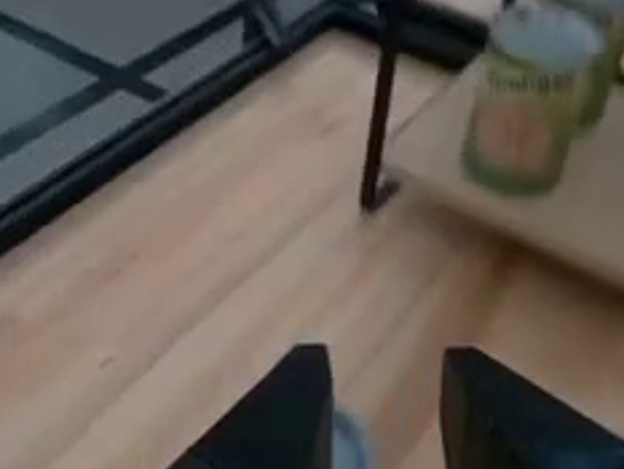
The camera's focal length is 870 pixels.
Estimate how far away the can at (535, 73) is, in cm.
52.3
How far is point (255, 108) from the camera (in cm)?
69.0
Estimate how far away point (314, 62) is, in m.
0.75
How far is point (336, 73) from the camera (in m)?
0.74
